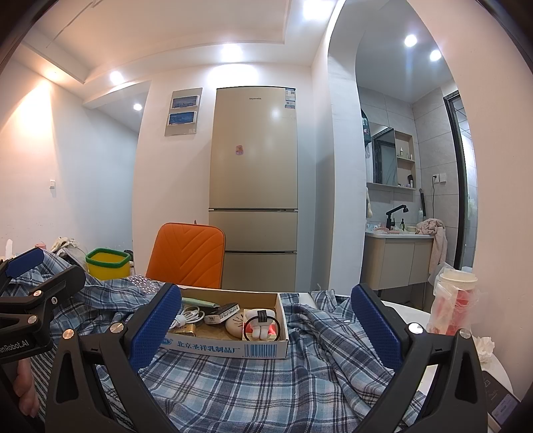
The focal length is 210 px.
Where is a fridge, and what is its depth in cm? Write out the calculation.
Position in the image: (254, 149)
Edges: (210, 187), (297, 189)
Apparent size = √((297 − 210)² + (189 − 187)²) = 87 px
Physical size ≈ 51.0 cm
Depth = focal length × physical size / apparent size = 210 × 51.0 / 87 = 123.1 cm
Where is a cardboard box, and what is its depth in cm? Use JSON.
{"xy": [212, 340], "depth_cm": 26.4}
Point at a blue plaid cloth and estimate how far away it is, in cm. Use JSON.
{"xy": [330, 379], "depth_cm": 22.0}
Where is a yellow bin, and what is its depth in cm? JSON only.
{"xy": [106, 263], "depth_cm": 41.7}
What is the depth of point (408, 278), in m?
1.321
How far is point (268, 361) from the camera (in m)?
0.266
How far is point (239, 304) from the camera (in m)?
0.445
